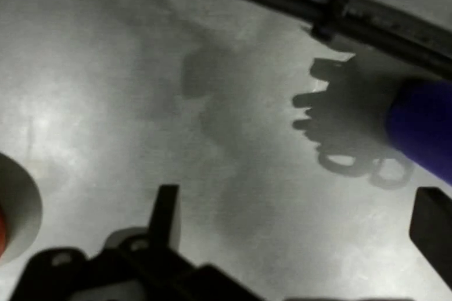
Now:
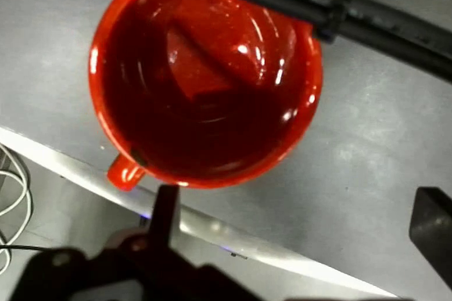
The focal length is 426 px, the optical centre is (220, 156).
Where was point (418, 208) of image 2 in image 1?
on the gripper
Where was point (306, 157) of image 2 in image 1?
hidden
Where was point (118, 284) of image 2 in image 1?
on the gripper
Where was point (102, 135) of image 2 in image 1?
out of view
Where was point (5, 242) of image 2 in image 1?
out of view
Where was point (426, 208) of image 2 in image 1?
on the gripper
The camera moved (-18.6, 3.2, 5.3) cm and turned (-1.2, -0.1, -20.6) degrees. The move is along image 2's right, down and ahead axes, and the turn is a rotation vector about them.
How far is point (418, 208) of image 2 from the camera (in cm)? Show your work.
Match in image 1: it moves with the camera, so can't triangulate
Depth by eye ≈ 15.6 cm
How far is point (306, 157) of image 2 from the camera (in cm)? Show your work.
Match in image 1: hidden, so can't triangulate
Depth by eye ≈ 26.5 cm
